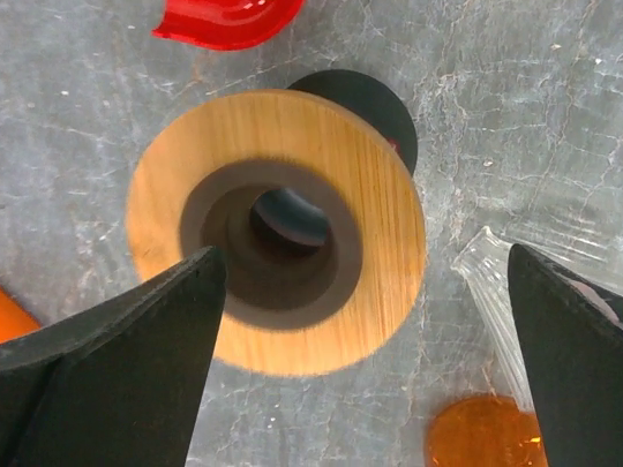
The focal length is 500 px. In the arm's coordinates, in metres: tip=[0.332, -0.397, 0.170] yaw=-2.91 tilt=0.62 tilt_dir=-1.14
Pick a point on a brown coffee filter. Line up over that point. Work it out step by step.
Brown coffee filter: pixel (321, 300)
Going straight down, the gripper lands at: (368, 243)
Error right in the picture: about -0.016 m
Error up in the picture: about -0.021 m
Picture right, in the arm's axes = (cos(yaw), sin(yaw)) = (cos(-2.91), sin(-2.91)) = (-0.973, -0.230)
Picture up, in the arm's axes = (-sin(yaw), cos(yaw)) = (0.230, -0.973)
Move = error right * picture right + error up * picture up = -0.016 * (-0.973, -0.230) + (-0.021) * (0.230, -0.973) = (0.011, 0.024) m
Goal = tip + move = (0.332, -0.397) + (0.011, 0.024) = (0.343, -0.373) m
Length of the move = sqrt(0.011^2 + 0.024^2) = 0.026 m
Lined up before the move (within 0.02 m)? 0.026 >= 0.02, so no
